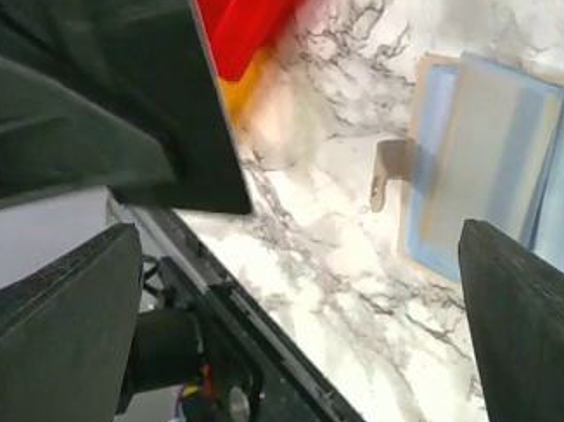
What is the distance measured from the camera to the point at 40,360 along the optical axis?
0.100 metres

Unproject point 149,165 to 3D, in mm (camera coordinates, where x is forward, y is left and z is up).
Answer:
(190, 36, 13)

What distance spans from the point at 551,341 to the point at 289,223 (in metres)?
0.365

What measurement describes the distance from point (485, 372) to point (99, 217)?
2.454ft

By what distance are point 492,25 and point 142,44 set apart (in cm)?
17.5

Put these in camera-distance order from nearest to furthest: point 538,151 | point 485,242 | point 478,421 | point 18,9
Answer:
point 485,242, point 18,9, point 538,151, point 478,421

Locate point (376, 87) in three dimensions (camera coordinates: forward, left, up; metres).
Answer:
(0.361, -0.051, 0.067)

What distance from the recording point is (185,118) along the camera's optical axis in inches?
7.21

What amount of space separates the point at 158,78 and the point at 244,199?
41 mm

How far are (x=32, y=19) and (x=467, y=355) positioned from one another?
234 millimetres

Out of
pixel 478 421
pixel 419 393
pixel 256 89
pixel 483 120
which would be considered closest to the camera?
pixel 483 120

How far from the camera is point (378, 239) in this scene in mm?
370

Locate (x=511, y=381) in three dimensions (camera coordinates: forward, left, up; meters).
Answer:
(0.111, -0.037, -0.028)

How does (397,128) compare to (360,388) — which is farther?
(360,388)

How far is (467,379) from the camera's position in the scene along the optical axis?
1.043 feet

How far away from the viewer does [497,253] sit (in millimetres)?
118

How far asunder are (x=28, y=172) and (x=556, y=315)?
167mm

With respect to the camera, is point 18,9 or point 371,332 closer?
point 18,9

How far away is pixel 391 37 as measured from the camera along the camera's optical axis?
1.134 ft

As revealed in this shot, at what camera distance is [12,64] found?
0.604 feet

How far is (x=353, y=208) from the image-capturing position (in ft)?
1.272

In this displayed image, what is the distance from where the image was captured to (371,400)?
15.19 inches
